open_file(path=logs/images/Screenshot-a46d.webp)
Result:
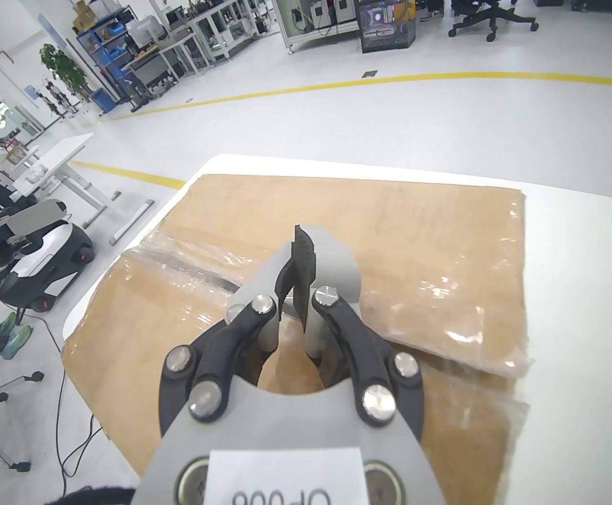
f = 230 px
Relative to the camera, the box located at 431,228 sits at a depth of 6 in.
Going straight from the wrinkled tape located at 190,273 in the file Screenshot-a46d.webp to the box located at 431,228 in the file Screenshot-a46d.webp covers 7 in.
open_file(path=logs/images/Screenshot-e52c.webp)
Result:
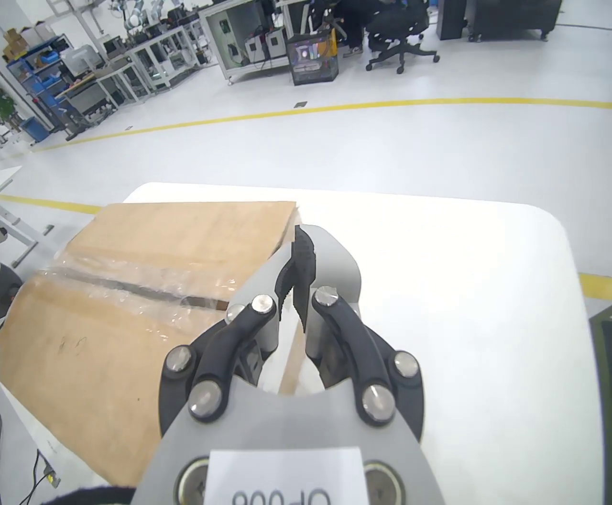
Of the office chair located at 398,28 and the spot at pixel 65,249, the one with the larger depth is the office chair located at 398,28.
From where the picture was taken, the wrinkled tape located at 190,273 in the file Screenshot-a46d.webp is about 8 in away.
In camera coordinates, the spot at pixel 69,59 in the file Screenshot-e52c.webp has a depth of 139 in.
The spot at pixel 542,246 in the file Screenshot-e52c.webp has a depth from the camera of 11 in.
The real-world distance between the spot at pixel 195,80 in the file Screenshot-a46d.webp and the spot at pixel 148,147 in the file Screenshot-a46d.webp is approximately 78 in.
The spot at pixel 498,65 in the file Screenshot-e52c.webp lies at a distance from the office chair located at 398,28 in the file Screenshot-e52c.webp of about 38 in.
